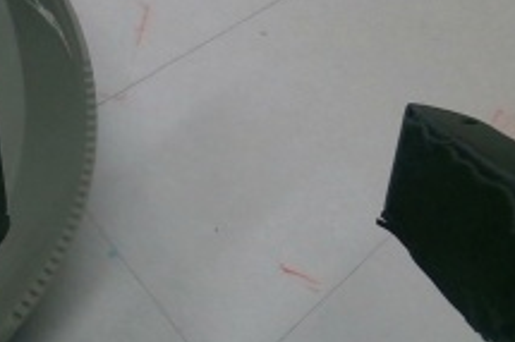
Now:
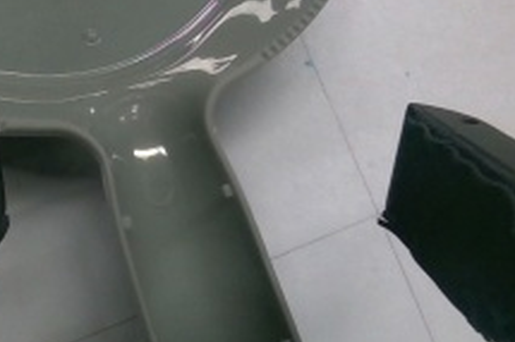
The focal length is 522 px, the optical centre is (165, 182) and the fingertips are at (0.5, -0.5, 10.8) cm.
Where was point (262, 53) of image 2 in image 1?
[30, 292]
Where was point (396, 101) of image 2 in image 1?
[211, 263]
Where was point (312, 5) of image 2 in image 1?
[75, 197]
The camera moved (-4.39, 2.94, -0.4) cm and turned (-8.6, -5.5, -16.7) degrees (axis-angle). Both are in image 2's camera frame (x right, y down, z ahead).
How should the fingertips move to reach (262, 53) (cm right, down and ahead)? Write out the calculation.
In image 1: (30, 292)
Lens distortion: small
Without the rotation = (30, 292) rotated by (8.6, 5.5, 16.7) degrees = (70, 177)
Shift in x = 70 - 262 = -192 px
Pixels from centre = 70 - 165 = -95 px
Depth = (focal length · move right - pixels from centre · move ahead) / shift = (522 · (-4.39) - (-95) · (-0.4)) / (-192) = (-2291.58 - 38) / (-192) = -2329.58 / (-192) = 12.1 cm
Right of the camera = (x - centre x) · depth / focal length = (262 - 165) · 12.1 / 522 = 2.2 cm
Down from the camera = (y - centre y) · depth / focal length = (53 - 182) · 12.1 / 522 = -3.0 cm
From the fingertips = (right, down, depth) - fingertips = (2.2, -3.0, 12.1) - (0.5, -0.5, 10.8) = (1.7, -2.5, 1.3) cm
Would closing now pinch that exact spot? no
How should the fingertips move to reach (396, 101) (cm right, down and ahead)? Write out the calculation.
In image 1: (211, 263)
Lens distortion: small
Without the rotation = (211, 263) rotated by (8.6, 5.5, 16.7) degrees = (246, 203)
Shift in x = 246 - 396 = -150 px
Pixels from centre = 246 - 165 = 81 px
Depth = (focal length · move right - pixels from centre · move ahead) / shift = (522 · (-4.39) - 81 · (-0.4)) / (-150) = (-2291.58 - (-32.4)) / (-150) = -2259.18 / (-150) = 15.1 cm
Right of the camera = (x - centre x) · depth / focal length = (396 - 165) · 15.1 / 522 = 6.7 cm
Down from the camera = (y - centre y) · depth / focal length = (101 - 182) · 15.1 / 522 = -2.3 cm
From the fingertips = (right, down, depth) - fingertips = (6.7, -2.3, 15.1) - (0.5, -0.5, 10.8) = (6.2, -1.8, 4.3) cm
Would closing now pinch that exact spot? no
